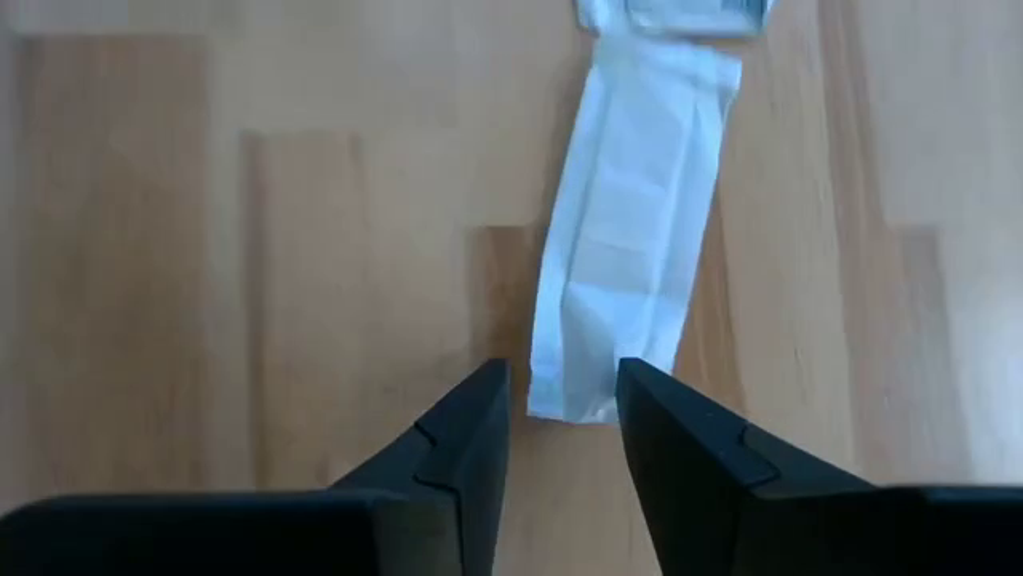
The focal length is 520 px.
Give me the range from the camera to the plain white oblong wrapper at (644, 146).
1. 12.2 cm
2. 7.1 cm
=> 1. 12.2 cm
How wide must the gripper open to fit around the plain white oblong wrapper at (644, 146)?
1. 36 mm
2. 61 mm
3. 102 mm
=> 1. 36 mm
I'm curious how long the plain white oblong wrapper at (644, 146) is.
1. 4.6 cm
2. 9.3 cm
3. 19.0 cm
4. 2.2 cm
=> 2. 9.3 cm
